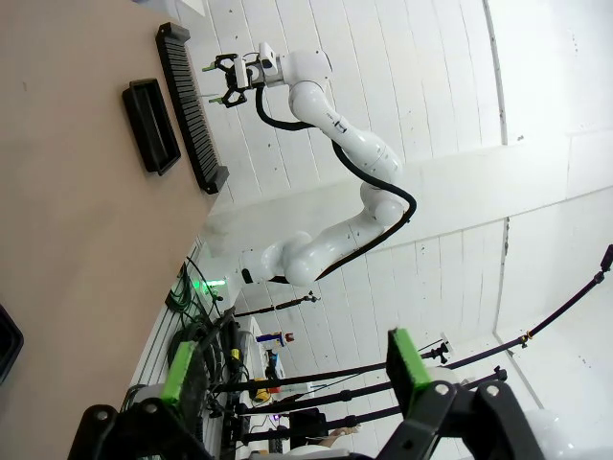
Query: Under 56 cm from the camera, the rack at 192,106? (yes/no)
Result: no
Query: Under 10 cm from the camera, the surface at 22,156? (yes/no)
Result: no
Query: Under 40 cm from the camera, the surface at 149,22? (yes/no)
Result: no
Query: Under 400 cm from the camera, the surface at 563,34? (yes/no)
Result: yes
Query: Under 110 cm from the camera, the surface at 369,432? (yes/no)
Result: no
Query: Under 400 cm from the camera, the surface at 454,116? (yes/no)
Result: yes
